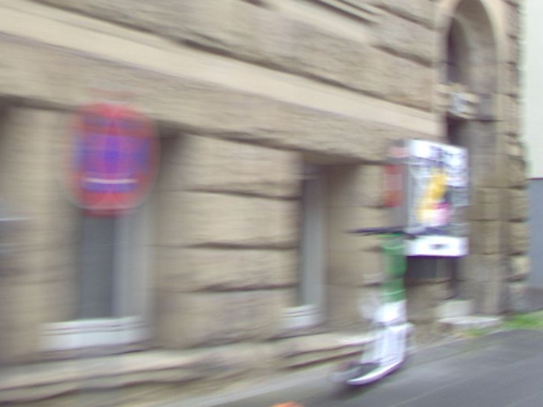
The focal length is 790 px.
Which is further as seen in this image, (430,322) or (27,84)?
(430,322)

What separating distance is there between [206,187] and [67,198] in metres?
1.50

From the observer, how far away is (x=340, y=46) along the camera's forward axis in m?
7.24

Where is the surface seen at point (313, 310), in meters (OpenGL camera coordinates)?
(0.36, -0.96, -7.75)

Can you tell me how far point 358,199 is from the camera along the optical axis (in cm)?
766

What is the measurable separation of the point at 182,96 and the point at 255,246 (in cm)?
132

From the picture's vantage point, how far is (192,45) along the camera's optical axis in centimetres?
566

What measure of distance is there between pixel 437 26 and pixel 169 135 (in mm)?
4024

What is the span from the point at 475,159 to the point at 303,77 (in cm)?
405

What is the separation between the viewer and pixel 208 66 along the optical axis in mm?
5762

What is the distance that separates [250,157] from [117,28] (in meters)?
1.51

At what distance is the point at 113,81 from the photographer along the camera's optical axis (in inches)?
192

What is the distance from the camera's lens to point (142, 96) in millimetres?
5128

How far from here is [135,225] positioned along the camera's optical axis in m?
5.88

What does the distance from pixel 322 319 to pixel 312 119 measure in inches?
78.8

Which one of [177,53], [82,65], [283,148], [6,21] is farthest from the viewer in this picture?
[283,148]

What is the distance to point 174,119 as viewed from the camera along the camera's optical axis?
5431 millimetres

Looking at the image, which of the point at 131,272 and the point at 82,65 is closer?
the point at 82,65

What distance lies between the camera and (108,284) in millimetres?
6095

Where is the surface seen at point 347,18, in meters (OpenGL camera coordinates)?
(0.65, 1.59, -7.46)

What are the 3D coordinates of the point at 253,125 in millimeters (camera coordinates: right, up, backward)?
(-143, 563, -6096)

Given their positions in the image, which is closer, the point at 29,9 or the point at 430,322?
the point at 29,9

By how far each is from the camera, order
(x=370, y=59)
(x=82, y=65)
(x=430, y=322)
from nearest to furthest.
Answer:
1. (x=82, y=65)
2. (x=370, y=59)
3. (x=430, y=322)
